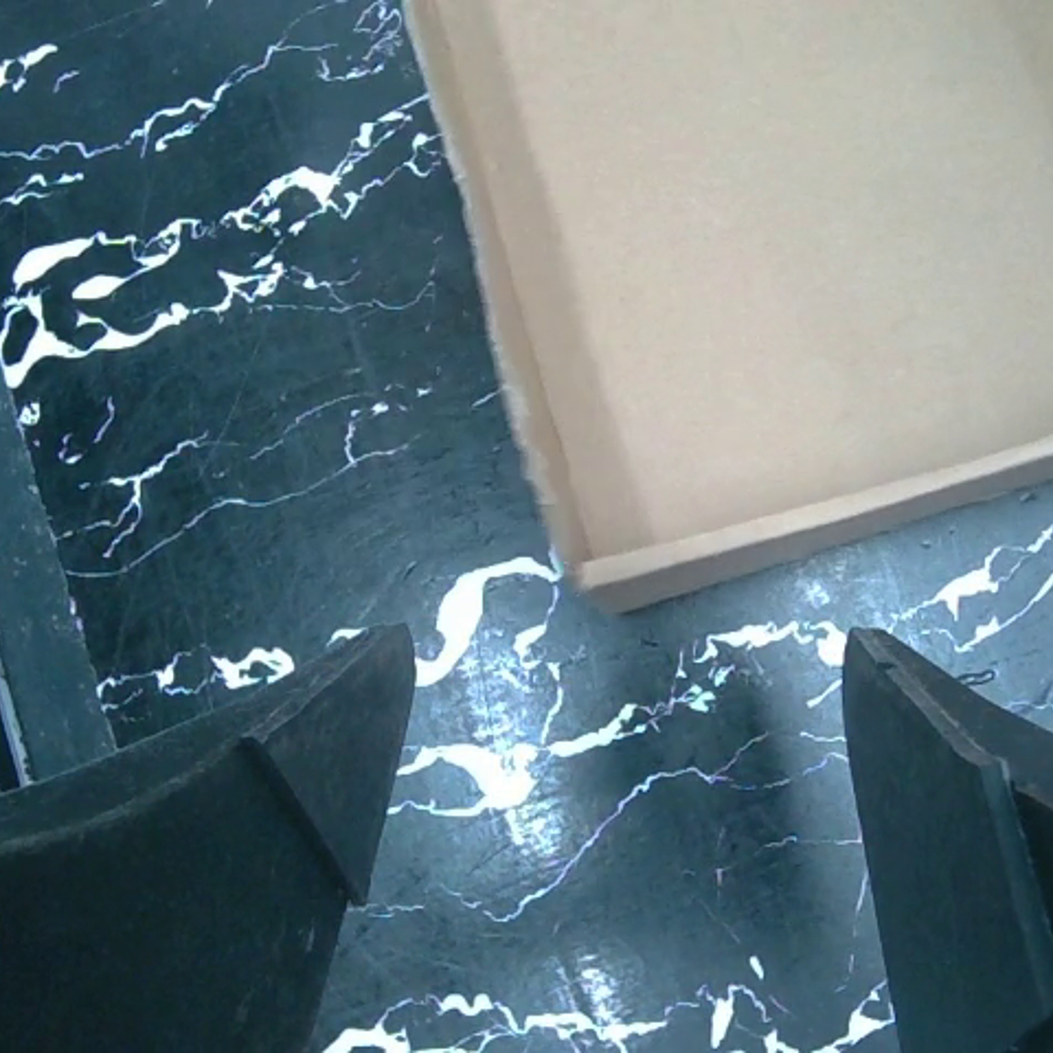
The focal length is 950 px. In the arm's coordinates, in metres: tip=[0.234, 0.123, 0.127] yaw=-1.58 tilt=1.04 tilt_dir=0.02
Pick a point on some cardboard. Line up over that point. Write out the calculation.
Cardboard: pixel (918, 251)
Going straight down, the gripper lands at: (655, 668)
Gap right in the image ≈ 0.076 m
Gap up in the image ≈ 0.117 m
Image right, in the arm's axes = (cos(yaw), sin(yaw)) = (cos(-1.58), sin(-1.58)) = (-0.009, -1.000)
Image up, in the arm's axes = (-sin(yaw), cos(yaw)) = (1.000, -0.009)
Move = gap right * image right + gap up * image up = 0.076 * (-0.009, -1.000) + 0.117 * (1.000, -0.009) = (0.116, -0.077) m
Target = tip + move = (0.234, 0.123) + (0.116, -0.077) = (0.350, 0.046) m
Distance to move = sqrt(0.116^2 + (-0.077)^2) = 0.139 m
Lined up to begin with (within 0.02 m)? 0.139 >= 0.02, so no
